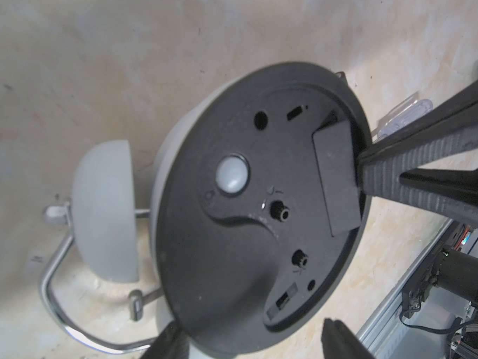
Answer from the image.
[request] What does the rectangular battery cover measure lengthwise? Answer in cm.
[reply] 4.9 cm.
